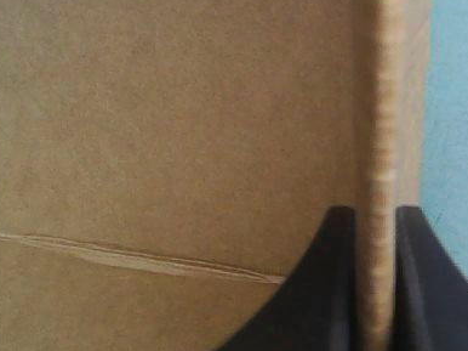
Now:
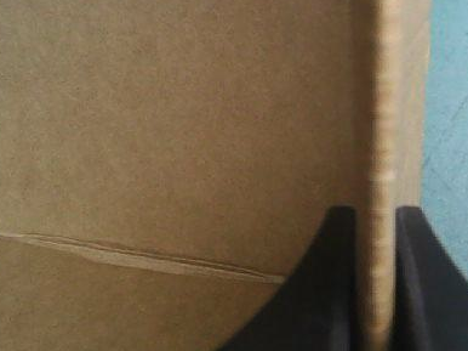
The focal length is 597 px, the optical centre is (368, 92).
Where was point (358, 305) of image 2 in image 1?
on the gripper
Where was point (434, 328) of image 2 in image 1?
on the gripper
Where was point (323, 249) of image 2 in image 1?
on the gripper
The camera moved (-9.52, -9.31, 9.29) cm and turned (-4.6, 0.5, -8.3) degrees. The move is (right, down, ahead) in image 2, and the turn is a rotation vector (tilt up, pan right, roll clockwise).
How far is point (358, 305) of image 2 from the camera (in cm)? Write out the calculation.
Match in image 1: it moves with the camera, so can't triangulate
Depth ≈ 9.5 cm
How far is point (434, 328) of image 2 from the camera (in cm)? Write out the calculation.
Match in image 1: it moves with the camera, so can't triangulate
Depth ≈ 7.7 cm
